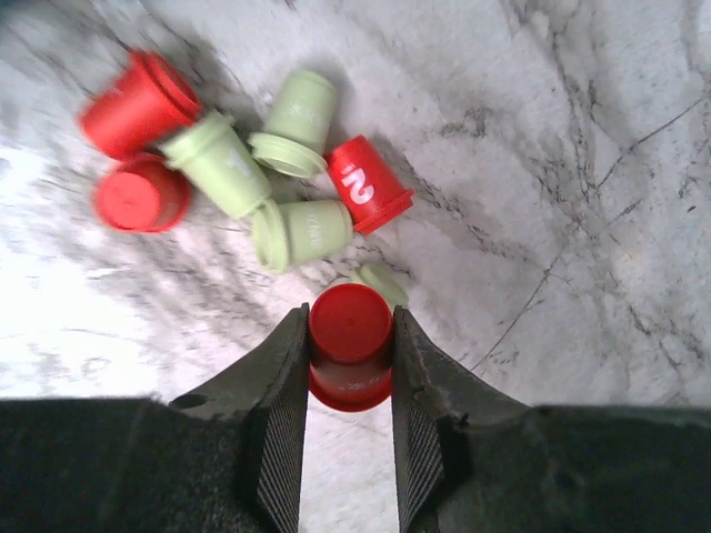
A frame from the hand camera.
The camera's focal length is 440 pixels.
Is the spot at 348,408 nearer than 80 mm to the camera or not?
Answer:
No
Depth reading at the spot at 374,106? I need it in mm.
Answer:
Approx. 227 mm
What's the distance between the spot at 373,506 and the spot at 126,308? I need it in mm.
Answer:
Approx. 194 mm
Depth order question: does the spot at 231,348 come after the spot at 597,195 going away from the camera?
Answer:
No
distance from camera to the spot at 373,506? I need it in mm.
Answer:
Approx. 279 mm
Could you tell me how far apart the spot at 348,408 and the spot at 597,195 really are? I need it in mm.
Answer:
Approx. 218 mm
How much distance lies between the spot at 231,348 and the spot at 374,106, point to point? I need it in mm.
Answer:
Approx. 149 mm
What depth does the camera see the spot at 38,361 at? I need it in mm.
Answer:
Approx. 213 mm
